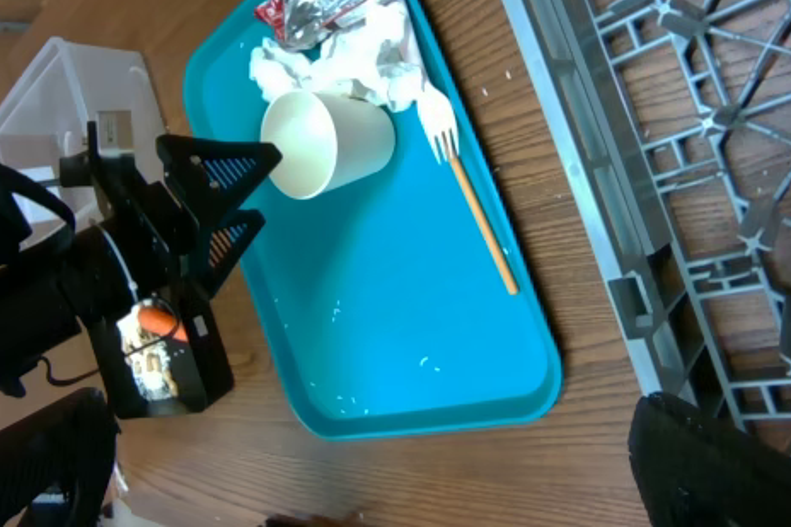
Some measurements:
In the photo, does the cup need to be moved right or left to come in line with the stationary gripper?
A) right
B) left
A

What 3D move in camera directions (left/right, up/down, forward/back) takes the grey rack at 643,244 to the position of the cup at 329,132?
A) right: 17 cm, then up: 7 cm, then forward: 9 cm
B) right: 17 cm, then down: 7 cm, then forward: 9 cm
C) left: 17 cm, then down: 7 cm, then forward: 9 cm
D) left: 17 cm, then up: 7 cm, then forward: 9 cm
D

